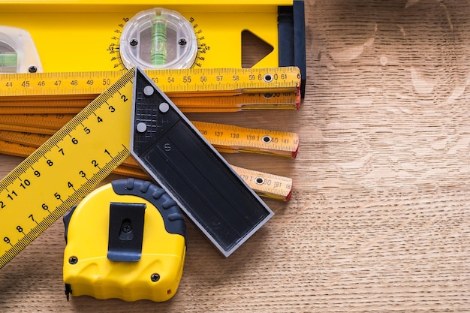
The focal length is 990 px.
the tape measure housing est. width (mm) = 72
